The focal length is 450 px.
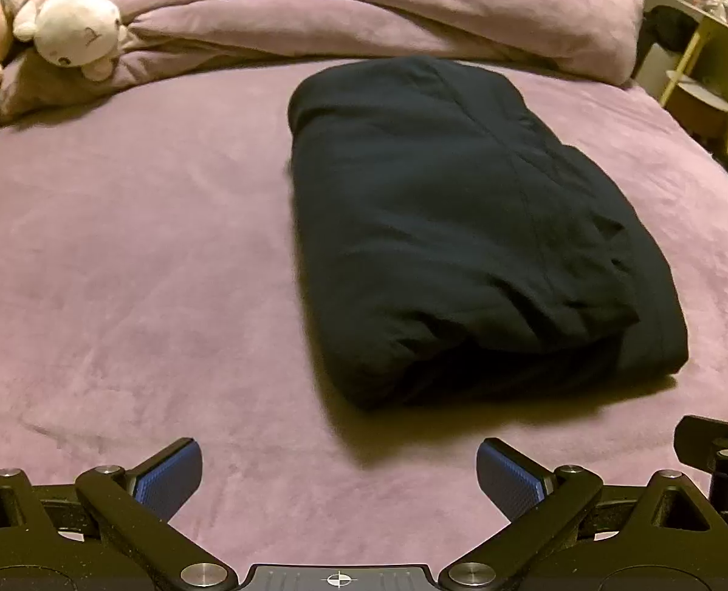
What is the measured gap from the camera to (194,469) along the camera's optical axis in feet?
0.409

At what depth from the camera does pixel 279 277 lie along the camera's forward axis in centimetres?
36.8

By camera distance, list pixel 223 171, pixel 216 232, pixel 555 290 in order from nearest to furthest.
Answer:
pixel 555 290, pixel 216 232, pixel 223 171

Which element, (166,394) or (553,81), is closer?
(166,394)

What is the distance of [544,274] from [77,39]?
0.774m

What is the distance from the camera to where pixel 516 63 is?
75.5cm

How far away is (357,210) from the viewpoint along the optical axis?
0.924 feet

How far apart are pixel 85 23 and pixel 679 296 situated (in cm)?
90.4

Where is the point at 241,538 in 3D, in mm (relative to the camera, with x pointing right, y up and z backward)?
(-70, -141, -231)

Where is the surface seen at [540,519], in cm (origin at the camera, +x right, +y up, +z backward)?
(3.4, -4.1, -7.4)

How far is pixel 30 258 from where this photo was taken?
392 millimetres

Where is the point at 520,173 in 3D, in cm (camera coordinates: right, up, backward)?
(10.6, 8.4, -28.8)

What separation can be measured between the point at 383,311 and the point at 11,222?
1.649 feet

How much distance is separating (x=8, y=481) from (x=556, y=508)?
0.381 feet

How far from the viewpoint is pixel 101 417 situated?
279 millimetres

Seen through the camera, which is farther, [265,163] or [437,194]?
[265,163]

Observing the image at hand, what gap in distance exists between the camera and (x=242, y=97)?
0.631m

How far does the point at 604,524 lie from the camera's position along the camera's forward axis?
8.2cm

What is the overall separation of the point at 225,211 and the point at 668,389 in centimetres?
43.1

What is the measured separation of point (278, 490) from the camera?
252 millimetres

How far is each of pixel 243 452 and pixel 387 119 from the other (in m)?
0.262

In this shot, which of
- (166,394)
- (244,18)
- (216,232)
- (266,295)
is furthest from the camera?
(244,18)

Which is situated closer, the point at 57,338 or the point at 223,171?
the point at 57,338
